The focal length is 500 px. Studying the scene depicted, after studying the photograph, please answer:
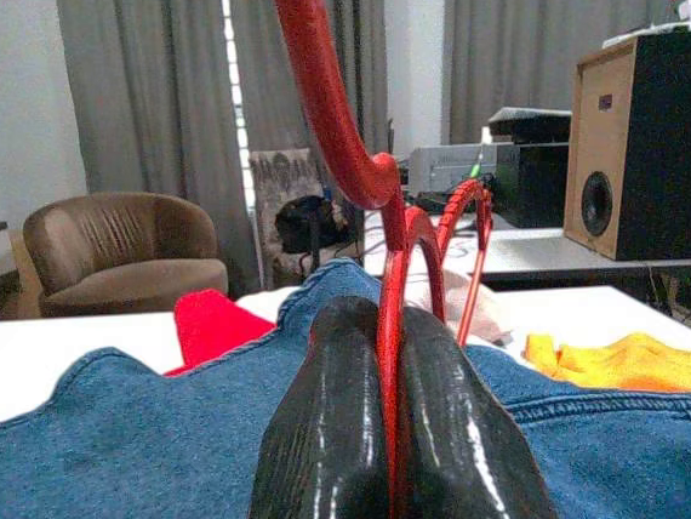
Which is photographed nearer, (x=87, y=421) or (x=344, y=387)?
(x=344, y=387)

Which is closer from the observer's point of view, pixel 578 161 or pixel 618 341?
pixel 618 341

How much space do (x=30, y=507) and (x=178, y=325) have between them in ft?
0.769

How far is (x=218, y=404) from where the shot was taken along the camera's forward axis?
202 mm

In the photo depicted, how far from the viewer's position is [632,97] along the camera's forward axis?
2.551 ft

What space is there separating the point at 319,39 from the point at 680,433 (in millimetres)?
248

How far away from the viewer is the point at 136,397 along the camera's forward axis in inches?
7.92

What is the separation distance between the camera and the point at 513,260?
0.900 m

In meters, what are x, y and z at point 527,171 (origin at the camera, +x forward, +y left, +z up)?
(1.123, -0.415, 0.200)

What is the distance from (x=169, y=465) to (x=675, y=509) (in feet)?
0.658

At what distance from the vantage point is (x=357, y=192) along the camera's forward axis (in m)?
0.072

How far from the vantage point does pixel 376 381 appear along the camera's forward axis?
0.229 ft

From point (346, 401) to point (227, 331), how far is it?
278 mm

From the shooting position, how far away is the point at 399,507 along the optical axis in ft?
0.216

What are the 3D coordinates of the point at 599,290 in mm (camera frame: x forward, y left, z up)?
(704, -364, -45)

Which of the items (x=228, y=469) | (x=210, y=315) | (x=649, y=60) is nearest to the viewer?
(x=228, y=469)

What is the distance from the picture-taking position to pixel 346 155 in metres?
0.068

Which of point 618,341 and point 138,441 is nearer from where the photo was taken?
point 138,441

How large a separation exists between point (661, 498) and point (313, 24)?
0.233 meters

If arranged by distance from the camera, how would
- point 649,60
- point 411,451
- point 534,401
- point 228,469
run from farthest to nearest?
1. point 649,60
2. point 534,401
3. point 228,469
4. point 411,451

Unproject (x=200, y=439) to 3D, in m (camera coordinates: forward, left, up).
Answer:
(0.183, 0.055, -0.068)

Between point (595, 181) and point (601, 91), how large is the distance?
0.526 ft

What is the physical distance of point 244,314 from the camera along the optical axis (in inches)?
13.58
